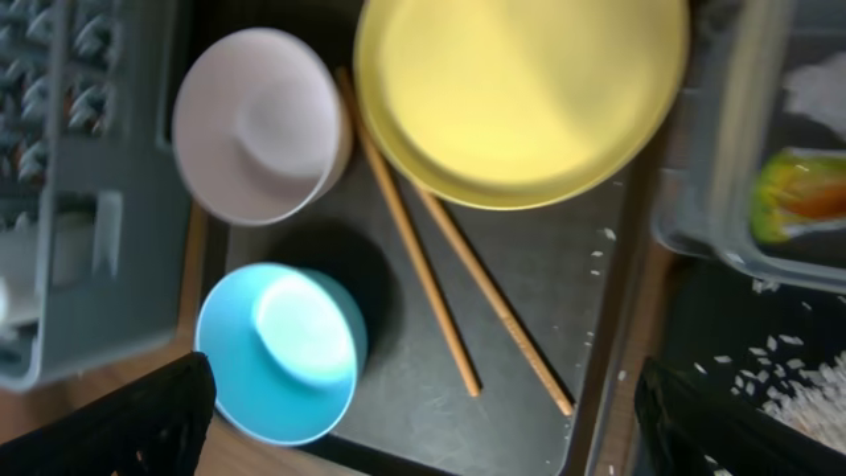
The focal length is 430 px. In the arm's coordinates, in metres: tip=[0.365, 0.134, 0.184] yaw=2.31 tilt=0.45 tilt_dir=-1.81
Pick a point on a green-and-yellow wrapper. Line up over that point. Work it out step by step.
Green-and-yellow wrapper: at (800, 192)
Going straight down, the gripper lands at: (497, 274)
Error right in the picture ≈ 0.154 m
Error up in the picture ≈ 0.052 m
Picture right, in the arm's axes = (cos(yaw), sin(yaw)) = (cos(2.31), sin(2.31)) = (-0.674, 0.739)
Picture up, in the arm's axes = (-sin(yaw), cos(yaw)) = (-0.739, -0.674)
Move = error right × picture right + error up × picture up = 0.154 × (-0.674, 0.739) + 0.052 × (-0.739, -0.674) = (-0.142, 0.079) m
Goal = tip + move = (0.365, 0.134) + (-0.142, 0.079) = (0.223, 0.213) m
Distance to move = √((-0.142)² + 0.079²) = 0.162 m
Lined up before the move (within 0.02 m)? 0.162 ≥ 0.02, so no
